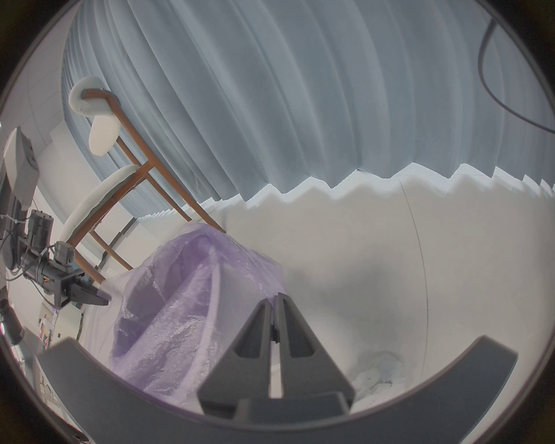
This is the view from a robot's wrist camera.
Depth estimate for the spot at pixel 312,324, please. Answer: about 263 millimetres
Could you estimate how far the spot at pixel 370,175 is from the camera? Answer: about 491 millimetres
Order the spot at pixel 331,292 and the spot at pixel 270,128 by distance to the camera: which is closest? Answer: the spot at pixel 331,292
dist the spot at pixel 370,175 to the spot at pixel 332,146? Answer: about 210 millimetres
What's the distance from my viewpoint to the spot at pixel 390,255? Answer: about 284 millimetres
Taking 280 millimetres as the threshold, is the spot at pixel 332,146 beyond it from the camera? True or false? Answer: true
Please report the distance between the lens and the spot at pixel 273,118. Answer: about 432 millimetres
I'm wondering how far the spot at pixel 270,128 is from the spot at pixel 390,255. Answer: about 502 millimetres
